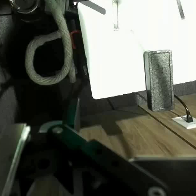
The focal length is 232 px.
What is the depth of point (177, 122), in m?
1.015
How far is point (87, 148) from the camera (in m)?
0.092
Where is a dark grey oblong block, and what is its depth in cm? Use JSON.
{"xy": [159, 79], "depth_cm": 48.6}
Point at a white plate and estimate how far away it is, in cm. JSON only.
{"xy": [117, 72], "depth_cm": 48.4}
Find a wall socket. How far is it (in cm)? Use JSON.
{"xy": [188, 122], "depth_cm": 99.5}
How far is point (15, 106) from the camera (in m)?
1.301
